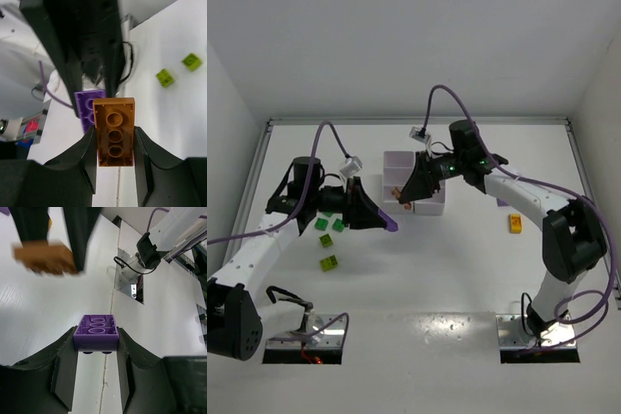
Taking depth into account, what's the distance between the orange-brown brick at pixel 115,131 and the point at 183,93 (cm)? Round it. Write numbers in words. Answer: Thirty-one centimetres
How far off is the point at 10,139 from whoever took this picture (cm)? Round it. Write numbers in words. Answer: One hundred six centimetres
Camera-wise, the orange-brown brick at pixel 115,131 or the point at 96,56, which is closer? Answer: The orange-brown brick at pixel 115,131
